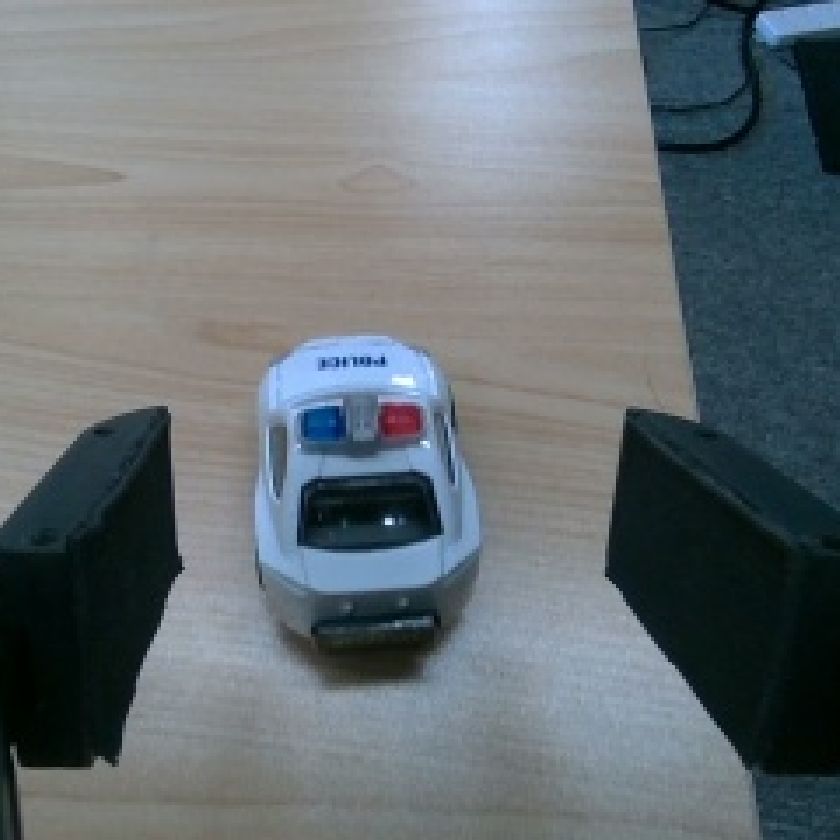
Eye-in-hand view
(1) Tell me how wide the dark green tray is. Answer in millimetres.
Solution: No dark green tray in this image
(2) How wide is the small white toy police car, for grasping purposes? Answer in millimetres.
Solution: 39
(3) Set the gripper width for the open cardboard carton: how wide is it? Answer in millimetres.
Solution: Not visible
